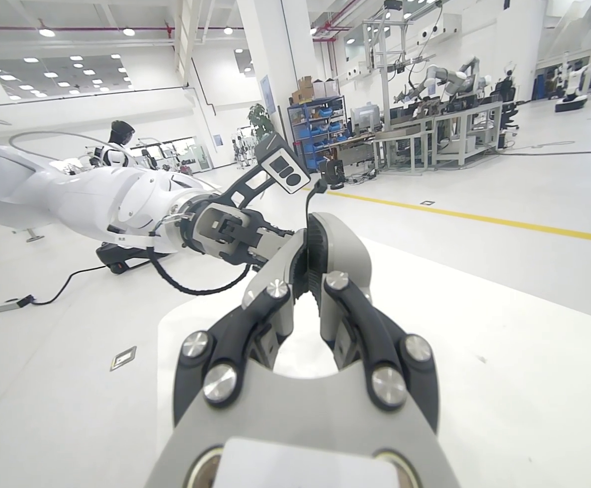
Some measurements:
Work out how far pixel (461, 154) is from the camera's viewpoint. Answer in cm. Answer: It's about 301.6 centimeters away.
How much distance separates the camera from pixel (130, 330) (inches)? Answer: About 68.1 inches.
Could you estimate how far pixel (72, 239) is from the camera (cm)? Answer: Around 433.3 centimeters.
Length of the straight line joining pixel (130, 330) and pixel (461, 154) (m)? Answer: The distance is about 4.305 meters.
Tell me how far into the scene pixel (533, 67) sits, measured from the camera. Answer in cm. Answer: Its depth is about 416.4 centimeters.
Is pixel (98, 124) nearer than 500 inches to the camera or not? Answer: yes
